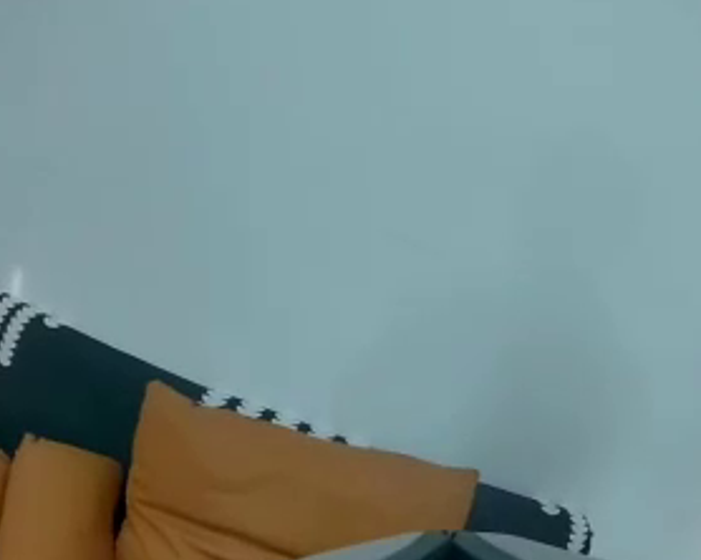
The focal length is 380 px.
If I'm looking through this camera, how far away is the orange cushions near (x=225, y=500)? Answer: 477 mm
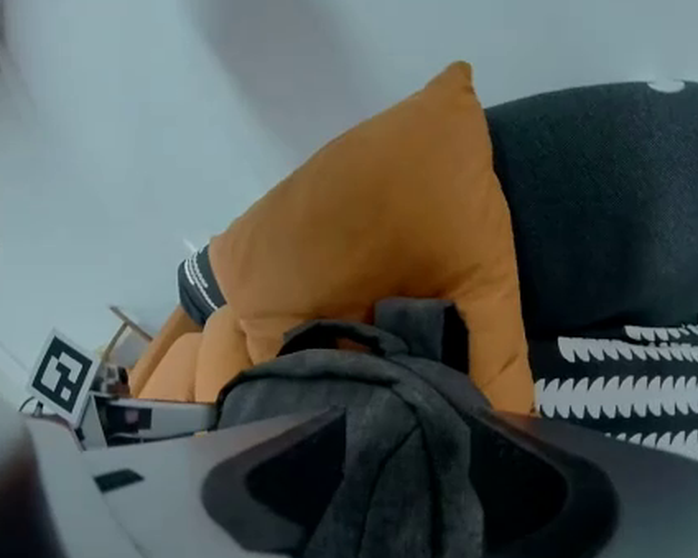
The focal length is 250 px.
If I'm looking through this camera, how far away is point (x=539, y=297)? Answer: 233 mm
